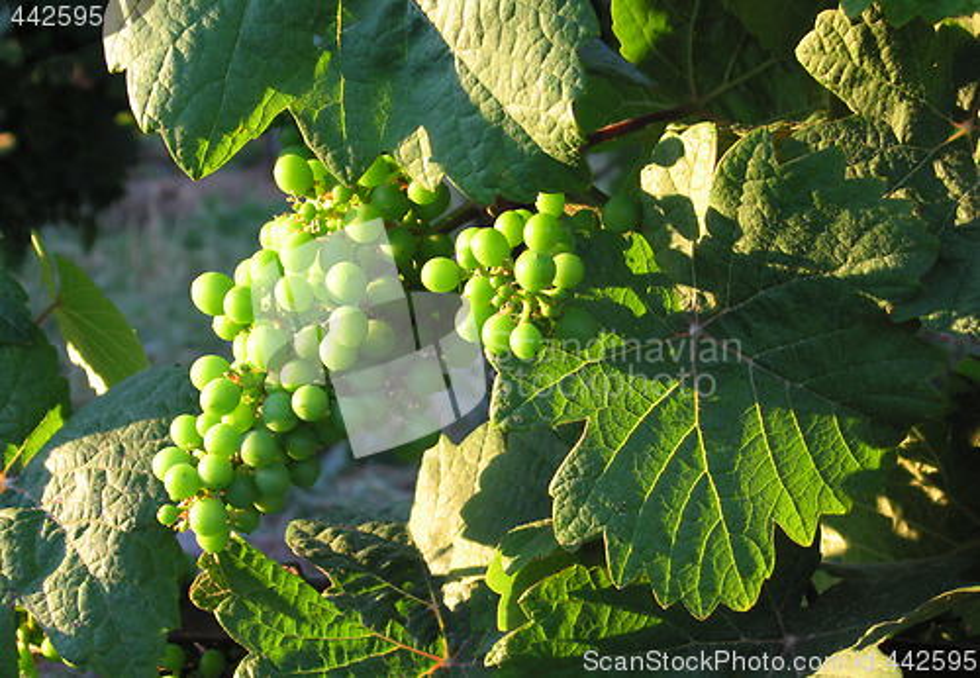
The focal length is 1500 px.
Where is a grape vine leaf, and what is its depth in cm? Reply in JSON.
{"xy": [732, 373], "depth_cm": 46.9}
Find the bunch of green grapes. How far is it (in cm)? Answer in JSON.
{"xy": [294, 343], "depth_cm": 48.6}
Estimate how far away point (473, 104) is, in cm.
44.8
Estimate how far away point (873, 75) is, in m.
0.462
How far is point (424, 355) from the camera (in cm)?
48.8
